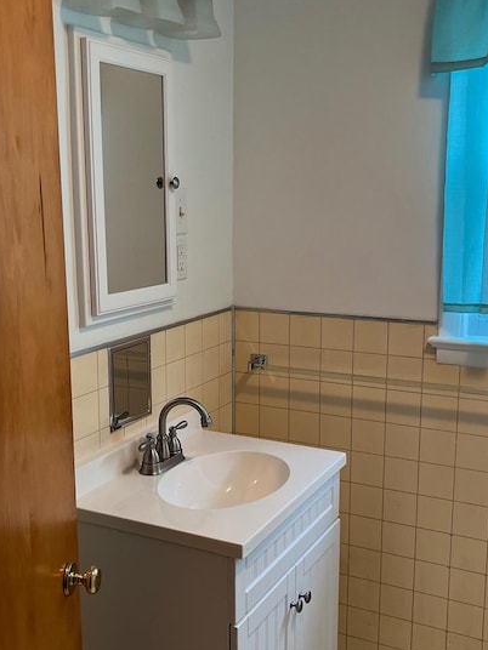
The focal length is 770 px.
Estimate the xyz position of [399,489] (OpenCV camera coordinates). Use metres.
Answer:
(0.48, 0.51, 2.39)

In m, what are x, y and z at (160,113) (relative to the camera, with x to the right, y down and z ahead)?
(-0.22, -0.57, 2.07)

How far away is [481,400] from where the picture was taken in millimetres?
2233

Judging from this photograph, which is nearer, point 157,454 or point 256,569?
point 256,569

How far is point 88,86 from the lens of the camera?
1.79 meters

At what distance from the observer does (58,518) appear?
4.45ft

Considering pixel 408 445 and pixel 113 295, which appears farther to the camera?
pixel 408 445

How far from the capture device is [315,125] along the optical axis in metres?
2.36

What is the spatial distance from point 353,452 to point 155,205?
3.29 ft

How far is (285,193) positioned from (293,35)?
1.54 feet

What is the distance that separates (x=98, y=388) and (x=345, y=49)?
4.02 ft

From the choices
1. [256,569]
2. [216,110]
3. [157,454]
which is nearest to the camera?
[256,569]

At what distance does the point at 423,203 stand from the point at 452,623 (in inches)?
50.6

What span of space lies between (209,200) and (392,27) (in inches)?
28.5

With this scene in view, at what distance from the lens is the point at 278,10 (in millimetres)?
2355

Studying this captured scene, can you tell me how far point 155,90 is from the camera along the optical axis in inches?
80.6

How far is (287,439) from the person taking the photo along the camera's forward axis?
255 cm

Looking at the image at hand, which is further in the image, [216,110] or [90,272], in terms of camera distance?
[216,110]

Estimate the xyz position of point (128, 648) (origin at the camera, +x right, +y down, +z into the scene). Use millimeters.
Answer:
(-274, 765, 1802)

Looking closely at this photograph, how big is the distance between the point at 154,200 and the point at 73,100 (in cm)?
39

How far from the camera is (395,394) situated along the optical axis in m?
2.36

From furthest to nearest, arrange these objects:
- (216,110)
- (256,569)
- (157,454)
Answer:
1. (216,110)
2. (157,454)
3. (256,569)

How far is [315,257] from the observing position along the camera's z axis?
2.42 metres
